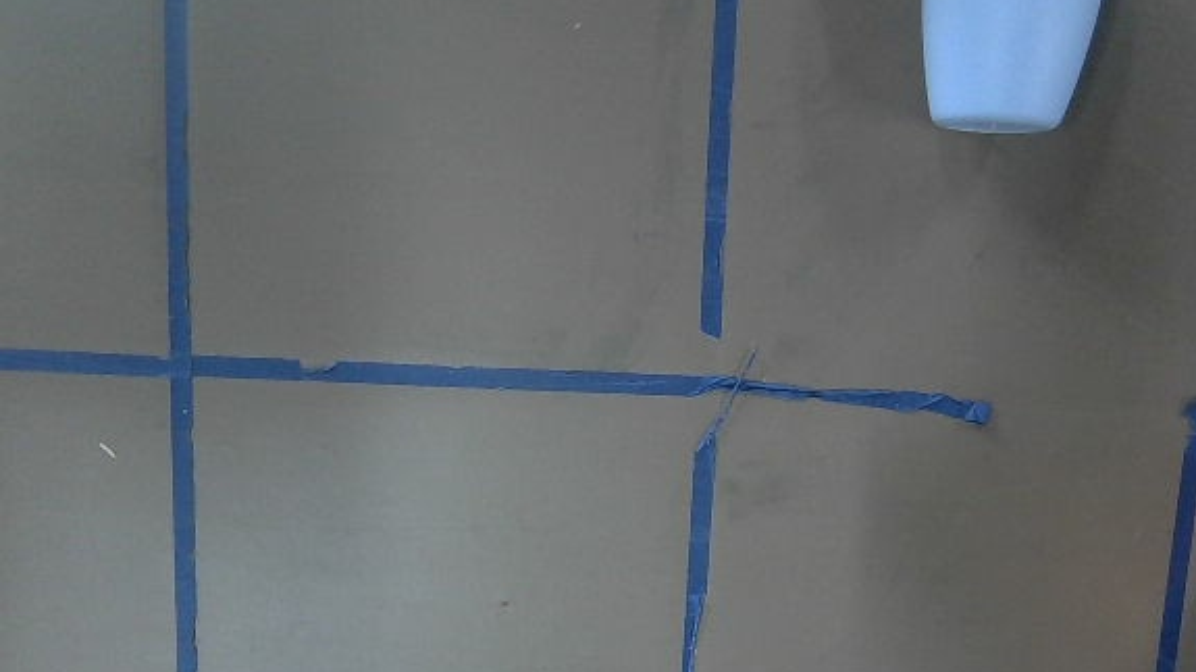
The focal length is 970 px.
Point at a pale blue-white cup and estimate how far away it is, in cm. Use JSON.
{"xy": [1009, 13], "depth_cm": 37.5}
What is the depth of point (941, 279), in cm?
45.2
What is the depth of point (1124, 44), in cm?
44.0
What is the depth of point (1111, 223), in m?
0.451
